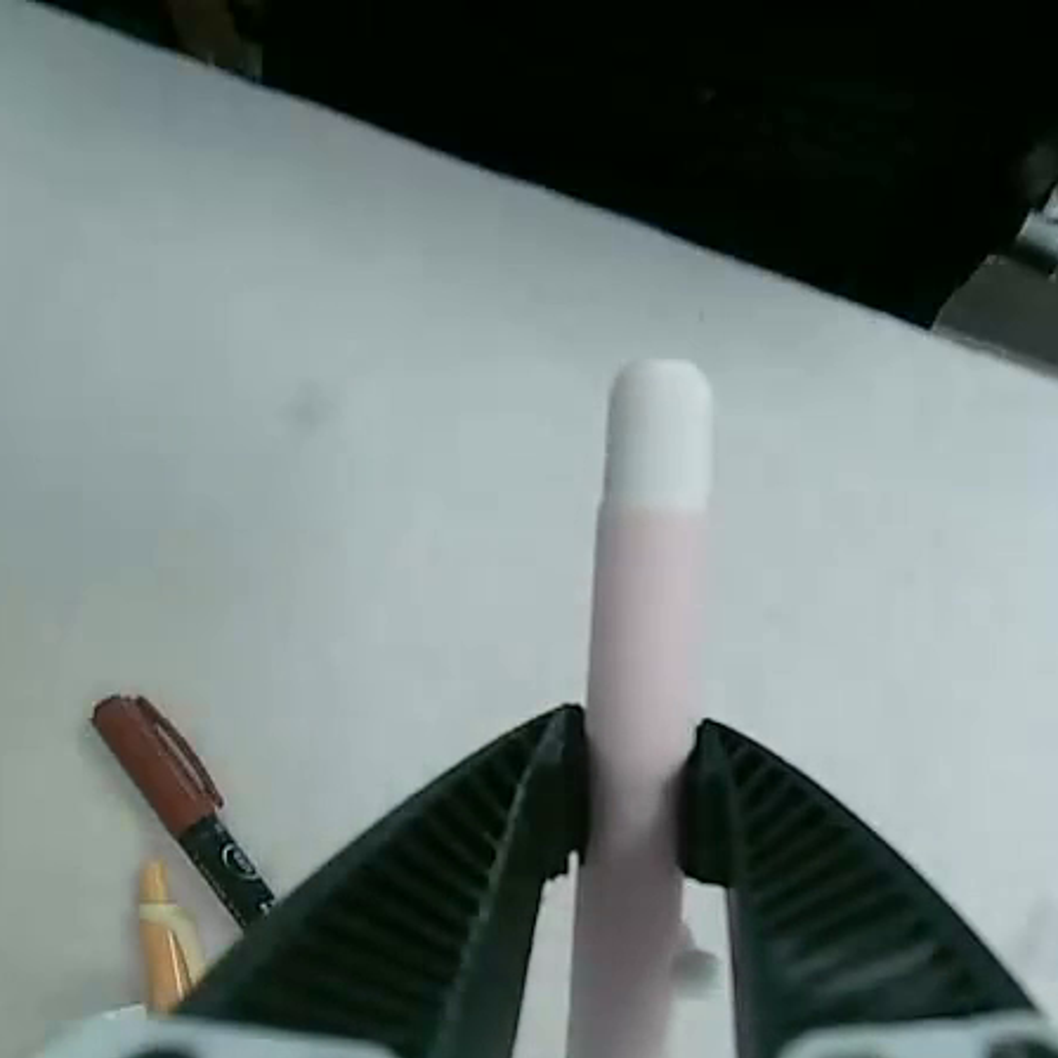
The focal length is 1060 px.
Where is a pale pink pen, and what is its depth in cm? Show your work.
Position in the image: (650, 544)
Endpoints: (589, 744), (688, 749)
Apparent size = √((688 - 589)² + (749 - 744)²) = 99 px
Actual size ≈ 1.2 cm
Depth = focal length × actual size / apparent size = 1060 × 1.2 / 99 = 12.8 cm
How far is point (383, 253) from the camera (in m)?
0.340
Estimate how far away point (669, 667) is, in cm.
12.5
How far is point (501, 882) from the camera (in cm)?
10.0
